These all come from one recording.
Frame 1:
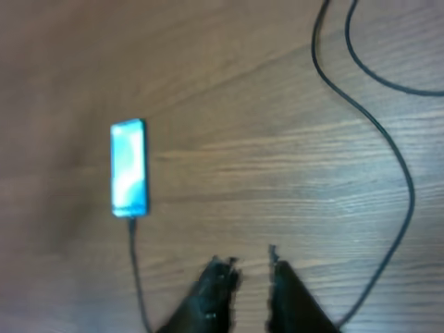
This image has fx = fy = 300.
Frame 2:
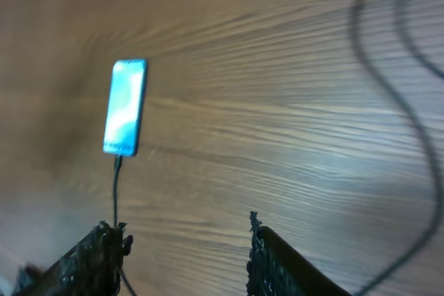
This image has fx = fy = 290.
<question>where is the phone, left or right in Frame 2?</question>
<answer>Left.</answer>
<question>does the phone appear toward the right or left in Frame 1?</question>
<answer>Left.</answer>
